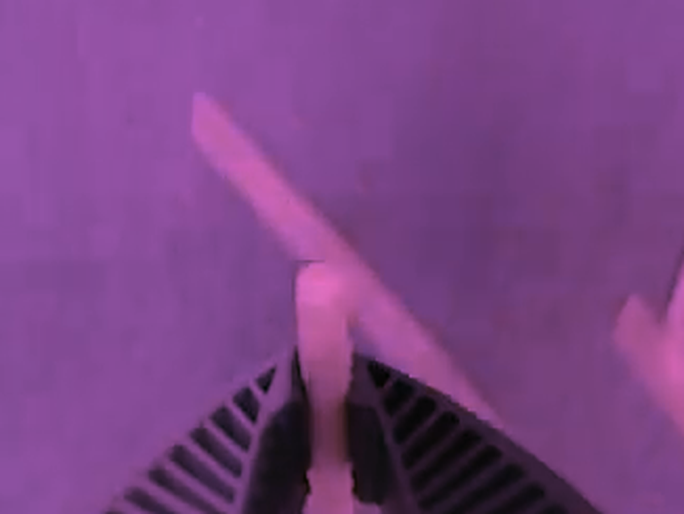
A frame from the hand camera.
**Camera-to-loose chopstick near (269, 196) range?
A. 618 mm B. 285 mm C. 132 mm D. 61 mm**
B. 285 mm

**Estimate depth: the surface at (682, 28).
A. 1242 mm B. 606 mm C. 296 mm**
C. 296 mm

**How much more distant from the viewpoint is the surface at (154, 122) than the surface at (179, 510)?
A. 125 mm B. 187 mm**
B. 187 mm

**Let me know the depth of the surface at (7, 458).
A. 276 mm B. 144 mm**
A. 276 mm

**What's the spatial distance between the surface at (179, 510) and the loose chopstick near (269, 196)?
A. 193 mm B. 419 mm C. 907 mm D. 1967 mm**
A. 193 mm

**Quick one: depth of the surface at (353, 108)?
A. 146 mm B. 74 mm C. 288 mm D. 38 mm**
C. 288 mm

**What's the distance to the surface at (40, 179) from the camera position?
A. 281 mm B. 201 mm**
A. 281 mm

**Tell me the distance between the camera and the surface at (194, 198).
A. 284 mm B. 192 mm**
A. 284 mm

